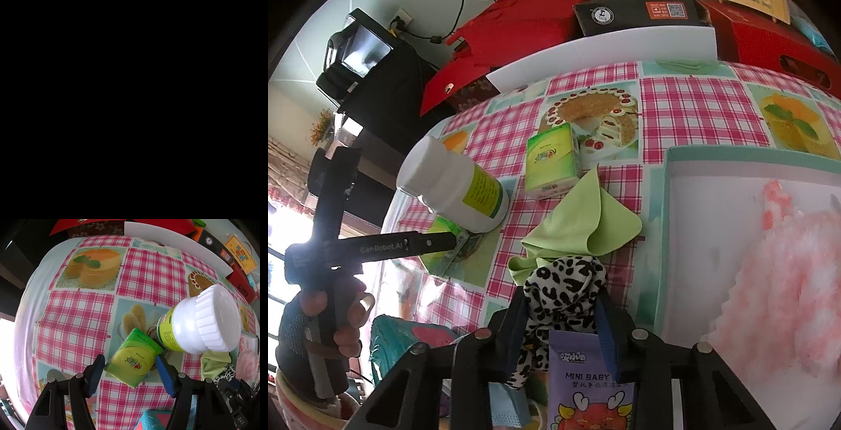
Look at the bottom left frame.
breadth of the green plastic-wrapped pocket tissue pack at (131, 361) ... 0.063 m
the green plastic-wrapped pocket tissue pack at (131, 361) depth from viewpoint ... 0.110 m
